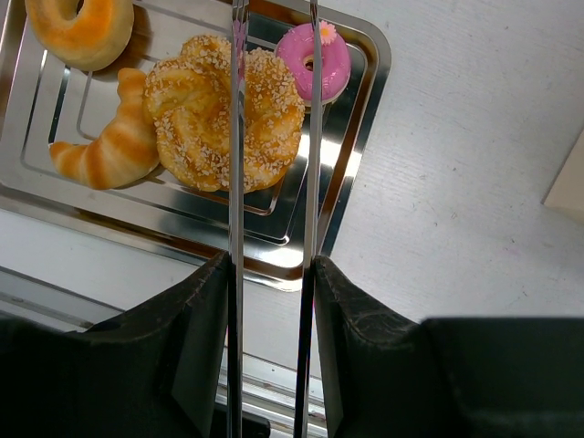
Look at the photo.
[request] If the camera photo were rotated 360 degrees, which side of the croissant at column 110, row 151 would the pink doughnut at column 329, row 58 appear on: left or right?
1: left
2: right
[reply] 2
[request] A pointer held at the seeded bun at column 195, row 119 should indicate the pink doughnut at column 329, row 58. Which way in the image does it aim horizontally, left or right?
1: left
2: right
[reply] 2
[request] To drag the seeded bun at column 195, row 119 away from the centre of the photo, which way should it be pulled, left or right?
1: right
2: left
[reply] 2
